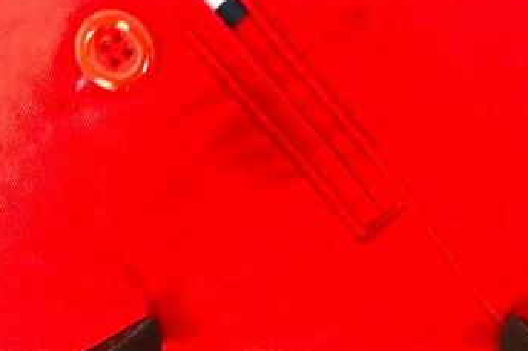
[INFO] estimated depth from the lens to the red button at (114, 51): 129 mm
